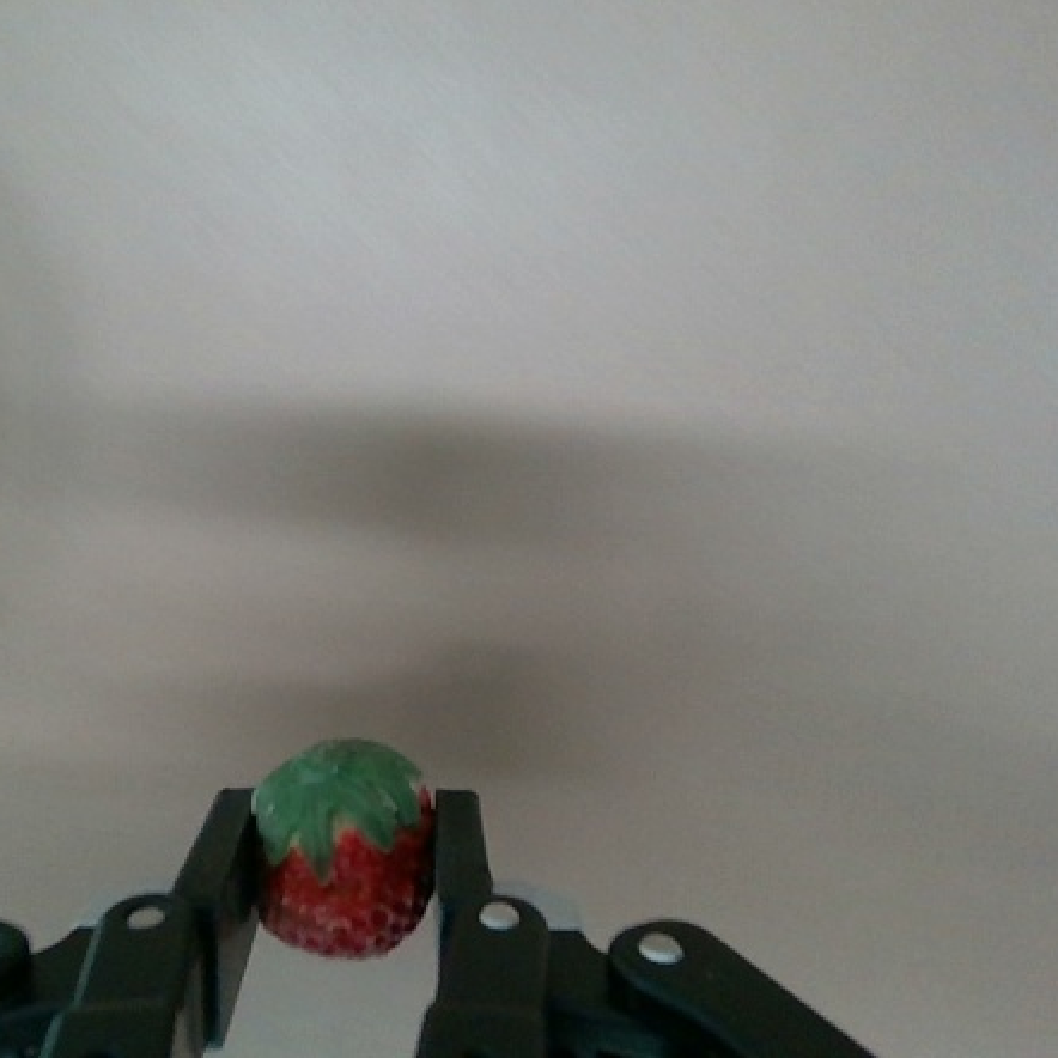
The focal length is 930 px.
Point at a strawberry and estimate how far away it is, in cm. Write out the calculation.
Pixel: (343, 882)
Opposite edges: (343, 740), (343, 956)
Size in the image = 956 - 740 = 216 px
True size ≈ 3.3 cm
Depth = focal length * true size / size in the image = 930 * 3.3 / 216 = 14.2 cm
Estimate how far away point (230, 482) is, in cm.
25.7
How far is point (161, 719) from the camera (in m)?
0.272
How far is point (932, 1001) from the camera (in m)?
0.285
